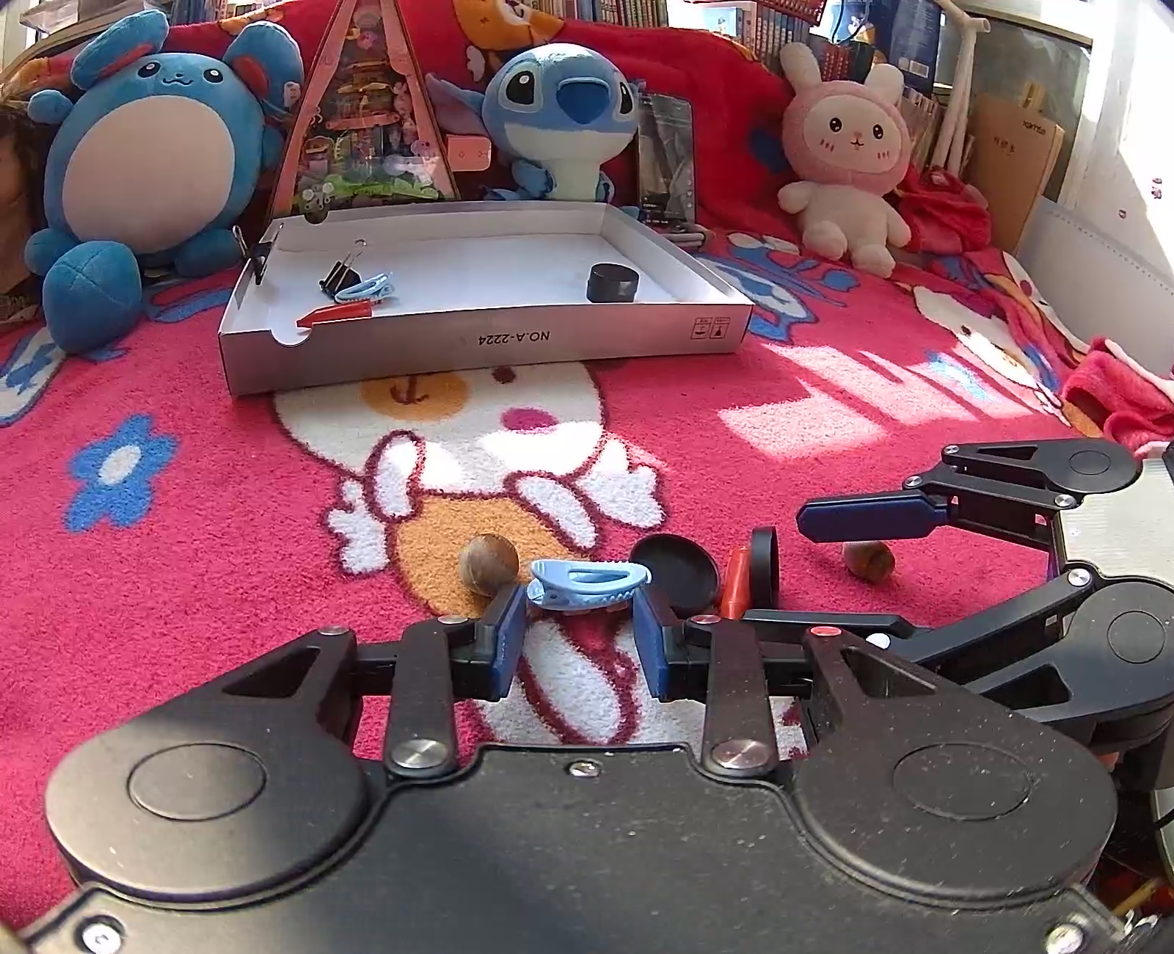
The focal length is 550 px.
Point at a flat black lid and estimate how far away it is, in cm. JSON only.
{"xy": [673, 563], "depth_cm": 18.9}
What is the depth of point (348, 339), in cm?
23.4
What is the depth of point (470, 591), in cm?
17.2
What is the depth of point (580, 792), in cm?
5.4
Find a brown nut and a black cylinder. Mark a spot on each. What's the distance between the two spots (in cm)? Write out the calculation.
Brown nut: at (489, 562), depth ≈ 16.5 cm
Black cylinder: at (613, 283), depth ≈ 34.5 cm
Gap in the image plane ≈ 15.5 cm
Depth gap = 34.5 - 16.5 = 18.0 cm
Total distance = √(gap in the image plane² + depth gap²) = √(15.5² + 18.0²) = 23.8 cm
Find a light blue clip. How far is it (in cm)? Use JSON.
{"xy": [588, 582], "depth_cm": 16.5}
